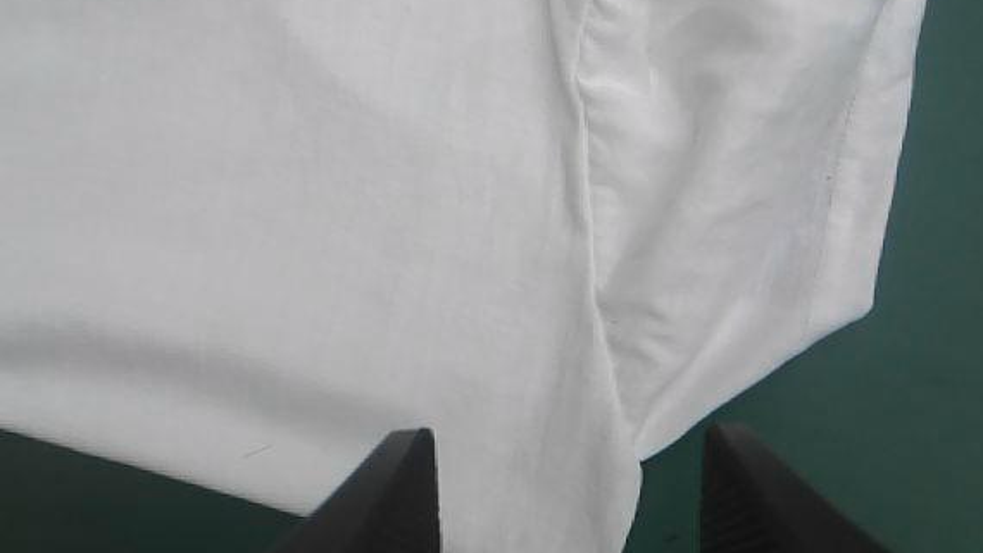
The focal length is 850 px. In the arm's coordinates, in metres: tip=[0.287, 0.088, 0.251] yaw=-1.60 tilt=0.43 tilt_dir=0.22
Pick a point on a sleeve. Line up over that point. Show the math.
Sleeve: at (778, 152)
Spot straight below the gripper: (604, 388)
Gap right in the image ≈ 0.054 m
Gap up in the image ≈ 0.078 m
Image right, in the arm's axes = (cos(yaw), sin(yaw)) = (cos(-1.60), sin(-1.60)) = (-0.029, -1.000)
Image up, in the arm's axes = (-sin(yaw), cos(yaw)) = (1.000, -0.029)
Move = gap right · image right + gap up · image up = 0.054 · (-0.029, -1.000) + 0.078 · (1.000, -0.029) = (0.076, -0.056) m
Goal = tip + move = (0.287, 0.088) + (0.076, -0.056) = (0.363, 0.032) m
Distance to move = √(0.076² + (-0.056)²) = 0.094 m
Already lined up (within 0.02 m)? 0.094 ≥ 0.02, so no
